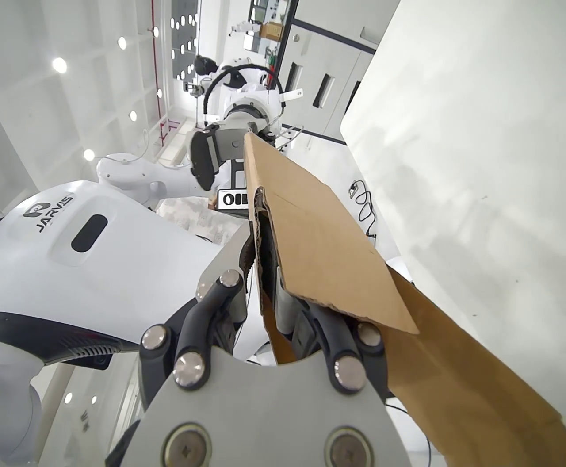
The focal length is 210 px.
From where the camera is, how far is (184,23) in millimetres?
4662

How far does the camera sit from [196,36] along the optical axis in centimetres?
482.3

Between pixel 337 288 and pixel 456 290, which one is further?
pixel 456 290

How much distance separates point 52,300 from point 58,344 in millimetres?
73

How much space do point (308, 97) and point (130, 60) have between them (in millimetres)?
5486

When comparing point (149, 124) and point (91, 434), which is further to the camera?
point (149, 124)

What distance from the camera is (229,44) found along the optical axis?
489.2 centimetres

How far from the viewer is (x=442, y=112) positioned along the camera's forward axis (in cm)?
29.6

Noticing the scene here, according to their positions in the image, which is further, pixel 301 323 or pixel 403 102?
pixel 403 102

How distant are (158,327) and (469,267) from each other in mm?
294

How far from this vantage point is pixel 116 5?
136.35 inches

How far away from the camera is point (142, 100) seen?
486.4cm

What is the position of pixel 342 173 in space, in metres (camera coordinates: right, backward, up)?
(0.673, -2.204, 0.558)

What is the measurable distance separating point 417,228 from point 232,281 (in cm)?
31.2

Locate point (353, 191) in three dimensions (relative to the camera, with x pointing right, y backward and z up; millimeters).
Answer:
(687, -1911, 320)

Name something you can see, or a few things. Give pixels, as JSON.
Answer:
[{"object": "carton", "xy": [319, 248]}]

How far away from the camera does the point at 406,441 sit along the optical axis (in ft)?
1.84

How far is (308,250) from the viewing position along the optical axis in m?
0.10
